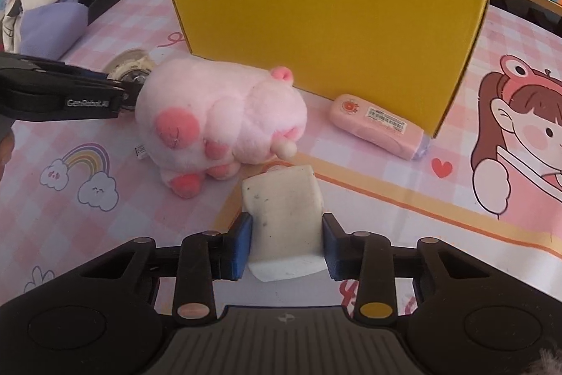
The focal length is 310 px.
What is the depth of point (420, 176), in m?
0.201
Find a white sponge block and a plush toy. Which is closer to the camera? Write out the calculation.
White sponge block: pixel (281, 219), depth: about 13.7 cm
Plush toy: pixel (218, 127), depth: about 15.9 cm
Compare the depths: 13.7 < 15.9
Closer to the camera: white sponge block
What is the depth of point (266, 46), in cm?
23.4
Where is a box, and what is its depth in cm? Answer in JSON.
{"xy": [328, 35], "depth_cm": 19.5}
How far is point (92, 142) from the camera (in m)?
0.245
